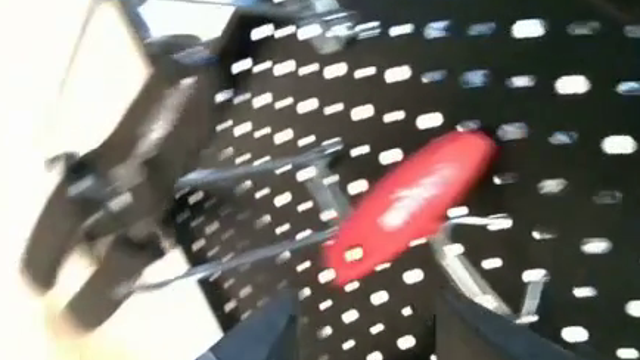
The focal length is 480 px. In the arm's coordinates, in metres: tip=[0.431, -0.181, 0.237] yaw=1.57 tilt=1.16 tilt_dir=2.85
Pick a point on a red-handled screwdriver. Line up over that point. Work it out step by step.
Red-handled screwdriver: at (412, 201)
Spot straight below the gripper: below the picture
Error right in the picture ≈ 0.037 m
Error up in the picture ≈ 0.066 m
Picture right, in the arm's axes = (cos(yaw), sin(yaw)) = (cos(1.57), sin(1.57)) = (0.001, 1.000)
Picture up, in the arm's axes = (-sin(yaw), cos(yaw)) = (-1.000, 0.001)
Move = error right · picture right + error up · picture up = 0.037 · (0.001, 1.000) + 0.066 · (-1.000, 0.001) = (-0.066, 0.037) m
New position = tip + move = (0.431, -0.181) + (-0.066, 0.037) = (0.365, -0.144) m
Distance to move = √((-0.066)² + 0.037²) = 0.076 m
Already lined up (within 0.02 m)? 0.076 ≥ 0.02, so no
